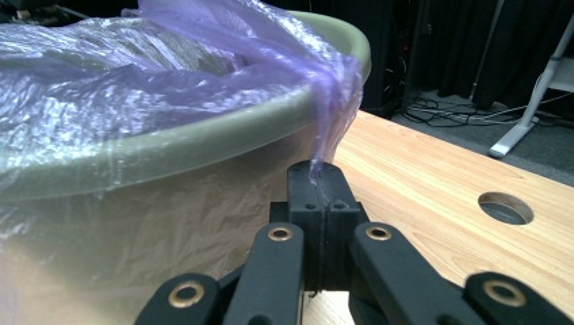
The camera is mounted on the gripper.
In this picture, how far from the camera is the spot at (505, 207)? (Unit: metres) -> 0.321 metres
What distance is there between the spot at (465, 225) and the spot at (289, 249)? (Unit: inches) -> 11.7 inches
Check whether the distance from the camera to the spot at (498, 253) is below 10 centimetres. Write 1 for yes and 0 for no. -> 0
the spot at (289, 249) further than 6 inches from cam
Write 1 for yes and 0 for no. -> 0
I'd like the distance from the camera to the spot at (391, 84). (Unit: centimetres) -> 168.7 centimetres
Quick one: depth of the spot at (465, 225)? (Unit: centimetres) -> 29.7 centimetres
